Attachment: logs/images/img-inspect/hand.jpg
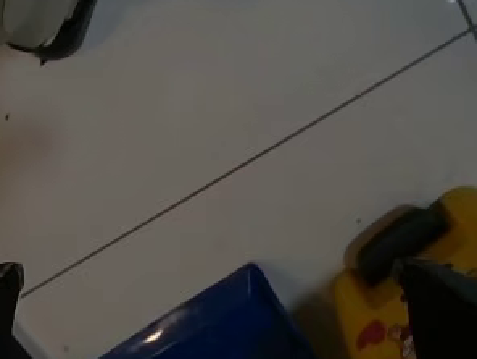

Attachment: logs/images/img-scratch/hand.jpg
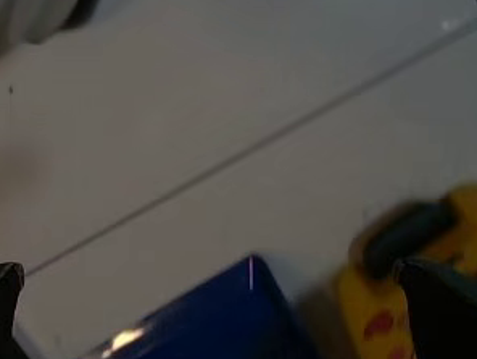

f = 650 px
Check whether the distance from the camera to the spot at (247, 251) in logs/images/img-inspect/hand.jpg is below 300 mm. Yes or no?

No.

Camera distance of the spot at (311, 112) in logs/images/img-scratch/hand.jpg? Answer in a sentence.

The spot at (311, 112) in logs/images/img-scratch/hand.jpg has a depth from the camera of 669 mm.

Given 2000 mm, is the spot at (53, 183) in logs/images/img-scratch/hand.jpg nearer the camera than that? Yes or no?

Yes.

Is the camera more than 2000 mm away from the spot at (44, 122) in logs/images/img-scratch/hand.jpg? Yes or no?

No.

